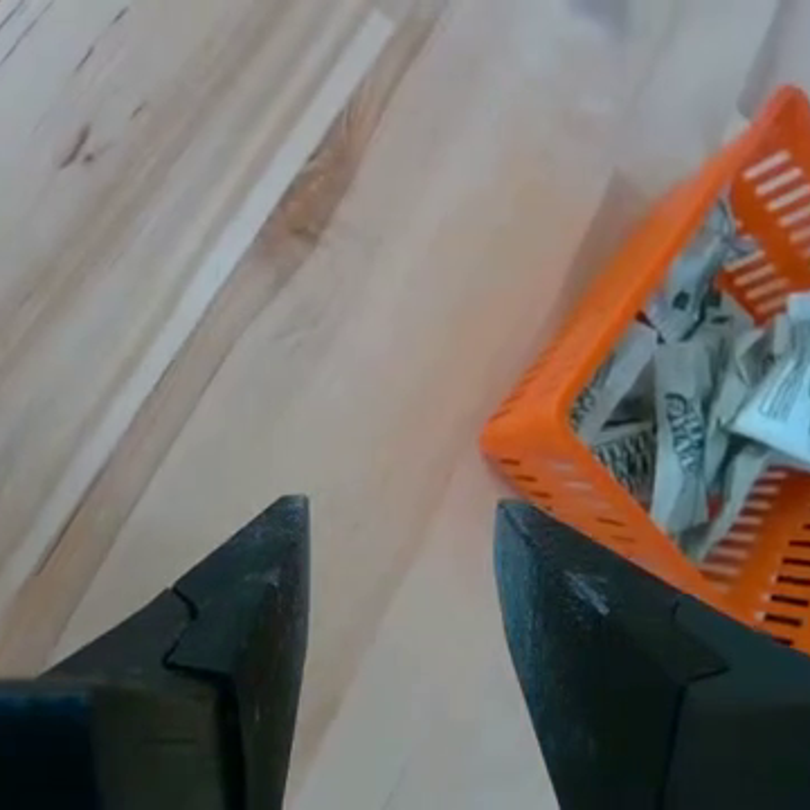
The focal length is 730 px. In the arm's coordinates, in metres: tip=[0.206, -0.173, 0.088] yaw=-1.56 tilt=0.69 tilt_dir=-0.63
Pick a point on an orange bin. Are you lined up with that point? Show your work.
Orange bin: at (786, 574)
Spot straight below the gripper: (225, 544)
Offset right in the picture ≈ 0.172 m
Offset up in the picture ≈ -0.009 m
Picture right, in the arm's axes = (cos(yaw), sin(yaw)) = (cos(-1.56), sin(-1.56)) = (0.011, -1.000)
Picture up, in the arm's axes = (-sin(yaw), cos(yaw)) = (1.000, 0.011)
Move = offset right × picture right + offset up × picture up = 0.172 × (0.011, -1.000) + (-0.009) × (1.000, 0.011) = (-0.007, -0.172) m
Goal = tip + move = (0.206, -0.173) + (-0.007, -0.172) = (0.199, -0.345) m
Length of the move = √((-0.007)² + (-0.172)²) = 0.172 m
Lined up (within 0.02 m)? 0.172 ≥ 0.02, so no
